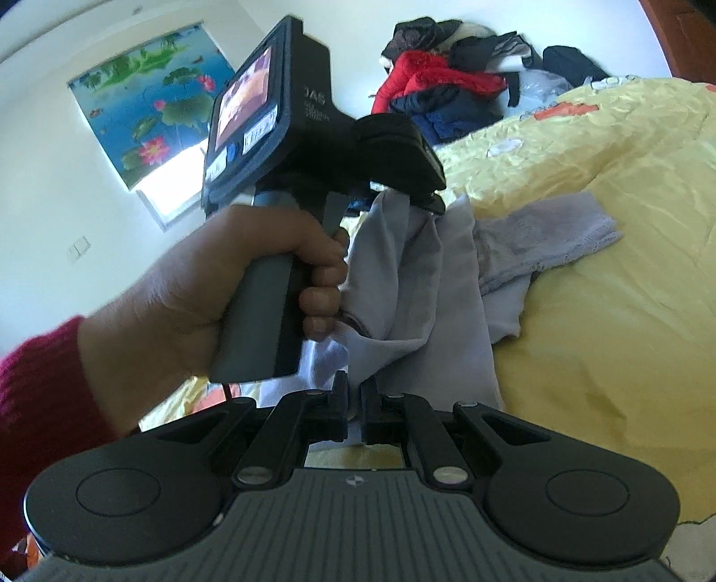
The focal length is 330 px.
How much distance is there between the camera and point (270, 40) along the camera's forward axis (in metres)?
0.144

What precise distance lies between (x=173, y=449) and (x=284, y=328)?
3.74 inches

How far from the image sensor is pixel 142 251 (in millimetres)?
1877

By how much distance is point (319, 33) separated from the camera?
1991 mm

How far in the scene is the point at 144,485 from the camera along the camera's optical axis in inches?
1.78

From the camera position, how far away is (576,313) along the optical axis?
5.63 inches

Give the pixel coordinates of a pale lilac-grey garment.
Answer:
[439,286]

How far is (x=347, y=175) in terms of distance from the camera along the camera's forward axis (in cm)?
17.3

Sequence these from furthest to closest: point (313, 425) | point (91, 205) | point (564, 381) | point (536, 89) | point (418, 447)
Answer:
point (91, 205) → point (536, 89) → point (564, 381) → point (313, 425) → point (418, 447)

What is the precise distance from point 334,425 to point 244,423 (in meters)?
0.026

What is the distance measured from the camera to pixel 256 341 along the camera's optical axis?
143 millimetres

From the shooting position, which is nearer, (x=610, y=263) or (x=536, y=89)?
(x=610, y=263)

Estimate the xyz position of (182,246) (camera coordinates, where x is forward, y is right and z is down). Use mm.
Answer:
(133, -76, -23)

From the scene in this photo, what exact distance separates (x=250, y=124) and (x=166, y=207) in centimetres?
228.5

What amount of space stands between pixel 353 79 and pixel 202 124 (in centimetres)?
119.8

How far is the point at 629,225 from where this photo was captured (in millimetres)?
156

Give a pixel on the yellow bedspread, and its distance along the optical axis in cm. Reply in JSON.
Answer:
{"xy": [603, 313], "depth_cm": 13.1}

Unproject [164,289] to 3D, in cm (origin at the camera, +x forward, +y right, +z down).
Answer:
(12.9, -8.2, -0.4)

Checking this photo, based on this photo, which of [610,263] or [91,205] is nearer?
[610,263]
